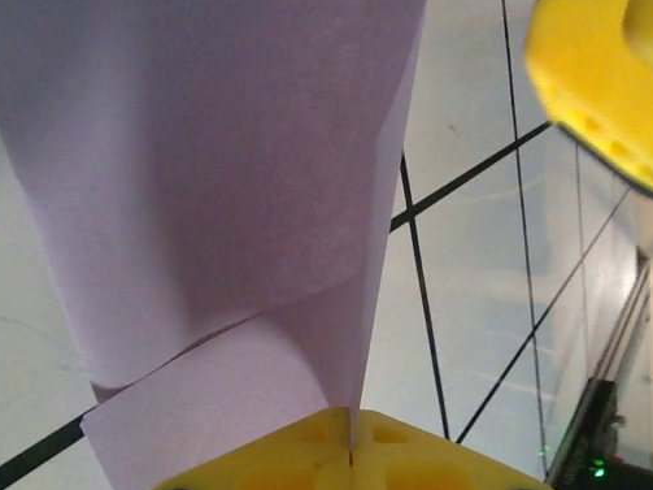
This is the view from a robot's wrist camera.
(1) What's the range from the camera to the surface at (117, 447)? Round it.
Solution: 10 centimetres.
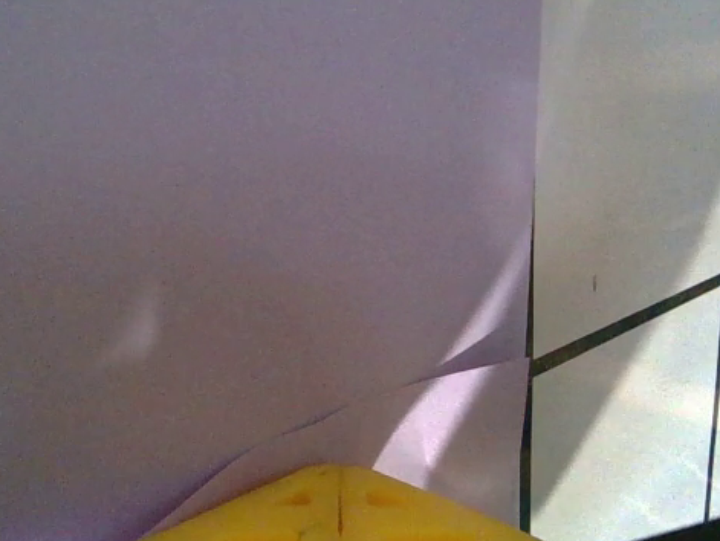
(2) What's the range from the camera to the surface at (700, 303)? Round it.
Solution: 18 centimetres.
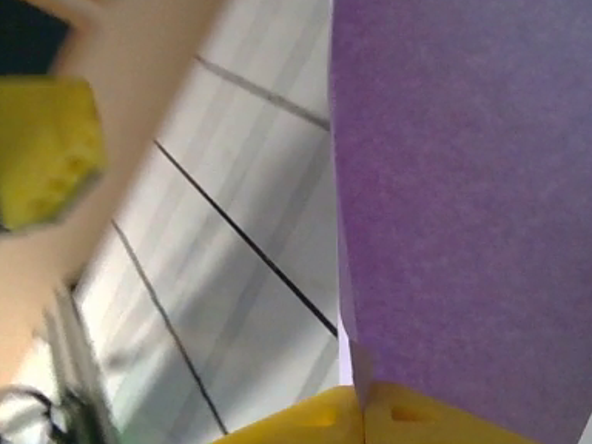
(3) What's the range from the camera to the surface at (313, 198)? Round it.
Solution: 40 centimetres.
